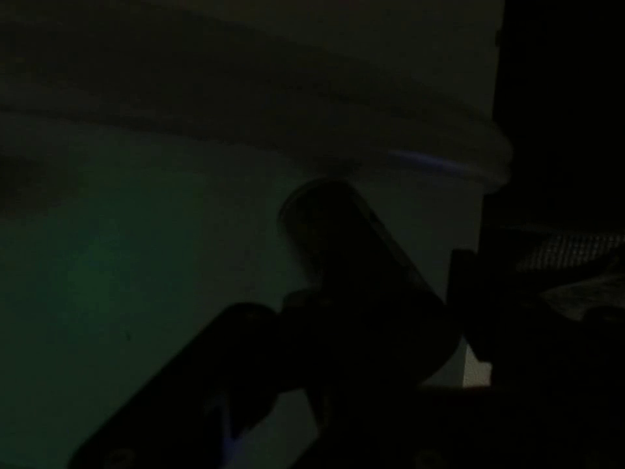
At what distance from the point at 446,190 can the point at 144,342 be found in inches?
9.56

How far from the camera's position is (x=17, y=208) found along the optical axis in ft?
1.169

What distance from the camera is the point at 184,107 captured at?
0.301 ft

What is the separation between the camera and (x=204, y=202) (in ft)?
1.121

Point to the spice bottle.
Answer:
(346, 241)

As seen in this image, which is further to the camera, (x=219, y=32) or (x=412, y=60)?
(x=412, y=60)

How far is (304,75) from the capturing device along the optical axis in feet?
0.343

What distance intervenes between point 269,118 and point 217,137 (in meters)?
0.012

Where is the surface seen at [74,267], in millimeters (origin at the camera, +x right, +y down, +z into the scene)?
(-177, 24, 356)

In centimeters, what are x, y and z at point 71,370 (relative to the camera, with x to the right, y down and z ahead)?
(-18.2, 10.3, 36.0)

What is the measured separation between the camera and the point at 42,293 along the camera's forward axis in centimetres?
36.0

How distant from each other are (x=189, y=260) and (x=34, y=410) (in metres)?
0.170

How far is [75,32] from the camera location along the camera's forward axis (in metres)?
0.081

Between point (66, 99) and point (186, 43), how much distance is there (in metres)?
0.024

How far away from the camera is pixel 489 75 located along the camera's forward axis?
12.53 inches

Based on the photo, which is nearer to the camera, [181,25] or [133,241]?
[181,25]

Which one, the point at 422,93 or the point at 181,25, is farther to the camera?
the point at 422,93

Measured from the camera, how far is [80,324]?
358mm
